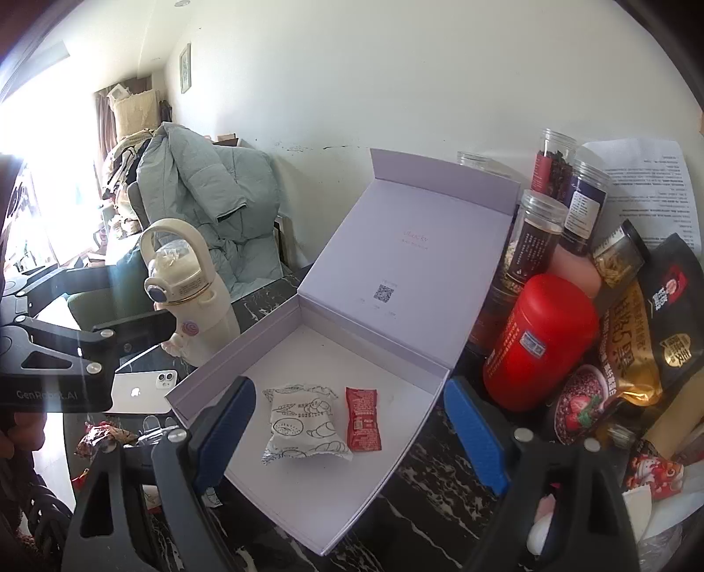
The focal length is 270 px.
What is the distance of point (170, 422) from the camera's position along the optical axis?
0.835 ft

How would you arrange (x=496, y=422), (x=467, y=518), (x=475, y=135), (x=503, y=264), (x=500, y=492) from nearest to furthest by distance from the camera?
(x=500, y=492) → (x=496, y=422) → (x=467, y=518) → (x=503, y=264) → (x=475, y=135)

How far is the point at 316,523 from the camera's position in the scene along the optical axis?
194 millimetres

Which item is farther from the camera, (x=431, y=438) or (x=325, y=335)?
(x=325, y=335)

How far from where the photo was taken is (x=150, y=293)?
23.4 cm

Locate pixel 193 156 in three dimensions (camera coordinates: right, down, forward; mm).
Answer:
(-500, -473, 665)

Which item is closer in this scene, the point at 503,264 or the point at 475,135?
the point at 503,264

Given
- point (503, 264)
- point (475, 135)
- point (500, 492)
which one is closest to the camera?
point (500, 492)

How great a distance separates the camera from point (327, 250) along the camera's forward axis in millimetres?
379

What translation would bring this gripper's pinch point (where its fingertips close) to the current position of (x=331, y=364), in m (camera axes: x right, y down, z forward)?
(-0.025, 0.042, 0.217)

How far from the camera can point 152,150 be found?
2.035ft

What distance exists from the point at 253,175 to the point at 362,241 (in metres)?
0.670

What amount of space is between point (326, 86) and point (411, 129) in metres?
0.291

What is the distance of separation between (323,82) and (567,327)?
0.740 metres

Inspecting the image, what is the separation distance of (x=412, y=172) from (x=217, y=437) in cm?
39.6

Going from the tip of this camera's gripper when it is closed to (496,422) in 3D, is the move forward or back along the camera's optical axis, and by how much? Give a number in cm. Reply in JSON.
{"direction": "back", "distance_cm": 5.4}

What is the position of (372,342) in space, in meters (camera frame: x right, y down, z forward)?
(0.027, 0.046, 0.327)

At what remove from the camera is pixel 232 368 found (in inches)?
12.16

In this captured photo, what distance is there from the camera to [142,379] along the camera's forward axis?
29.8 centimetres

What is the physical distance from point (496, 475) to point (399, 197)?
15.07 inches

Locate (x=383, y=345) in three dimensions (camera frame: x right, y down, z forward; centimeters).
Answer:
(3.9, 4.9, 31.7)

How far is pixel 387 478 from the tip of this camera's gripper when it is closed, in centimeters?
12.4

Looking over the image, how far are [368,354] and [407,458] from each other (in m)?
0.141

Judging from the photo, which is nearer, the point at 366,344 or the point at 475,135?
the point at 366,344

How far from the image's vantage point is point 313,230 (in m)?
0.864

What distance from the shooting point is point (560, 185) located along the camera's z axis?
259 mm

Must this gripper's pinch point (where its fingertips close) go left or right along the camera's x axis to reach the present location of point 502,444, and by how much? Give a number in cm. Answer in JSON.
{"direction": "right", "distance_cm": 4.6}
